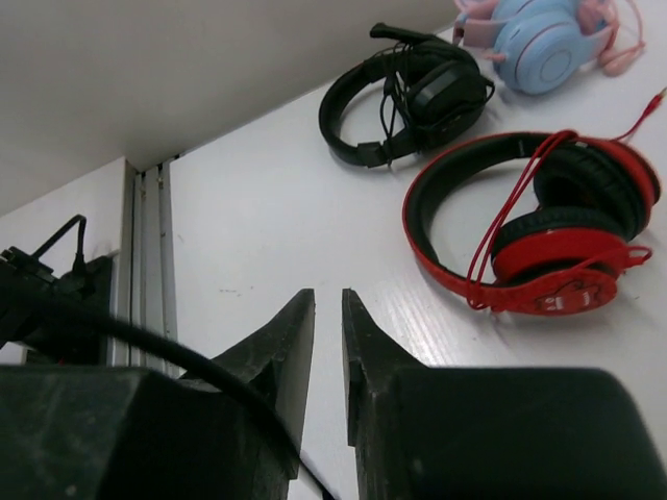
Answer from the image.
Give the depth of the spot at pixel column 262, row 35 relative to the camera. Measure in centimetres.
About 55.2cm from the camera.

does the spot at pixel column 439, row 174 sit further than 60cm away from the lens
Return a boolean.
false

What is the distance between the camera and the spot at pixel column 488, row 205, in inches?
The camera is 15.1in from the spot at pixel column 488, row 205.

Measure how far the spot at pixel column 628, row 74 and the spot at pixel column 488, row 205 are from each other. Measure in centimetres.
It comes to 21.5cm.

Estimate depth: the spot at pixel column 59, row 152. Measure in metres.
Maybe 0.588m.

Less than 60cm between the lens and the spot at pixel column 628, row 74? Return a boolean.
true

